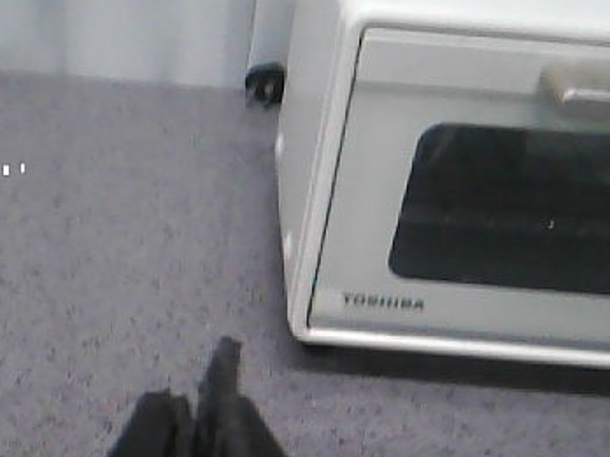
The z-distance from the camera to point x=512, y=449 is 43.6 cm.
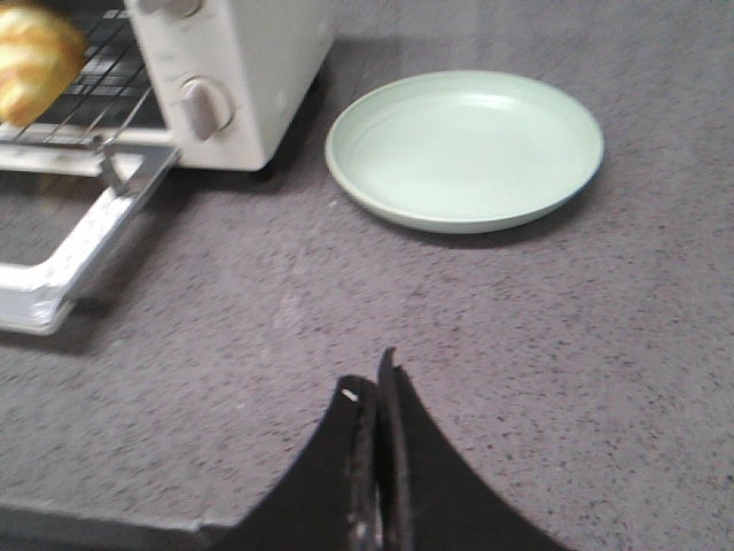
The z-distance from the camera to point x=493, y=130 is 45.6 cm.
